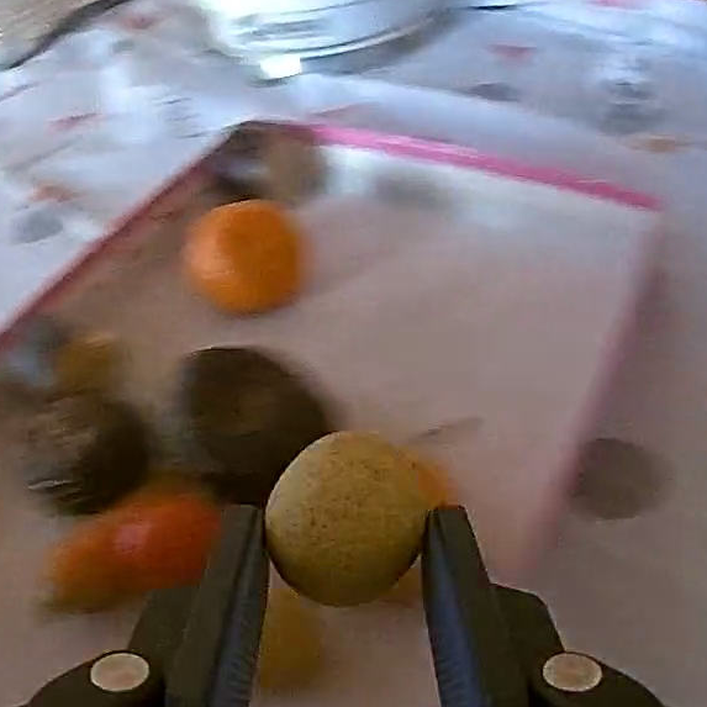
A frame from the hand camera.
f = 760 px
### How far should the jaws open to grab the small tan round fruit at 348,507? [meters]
0.024 m.

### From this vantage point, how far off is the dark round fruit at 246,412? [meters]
0.211 m.

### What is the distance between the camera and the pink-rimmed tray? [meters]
0.270 m.

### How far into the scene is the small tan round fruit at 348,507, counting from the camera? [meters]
0.109 m.

